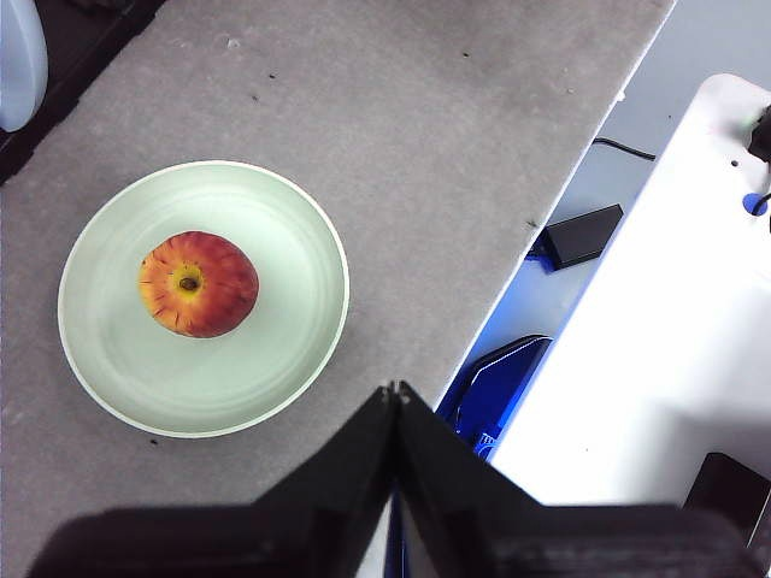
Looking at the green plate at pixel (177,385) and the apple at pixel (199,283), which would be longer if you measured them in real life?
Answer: The green plate
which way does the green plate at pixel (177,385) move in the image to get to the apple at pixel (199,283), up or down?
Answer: Up
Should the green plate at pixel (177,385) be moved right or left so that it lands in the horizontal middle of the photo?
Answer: Right
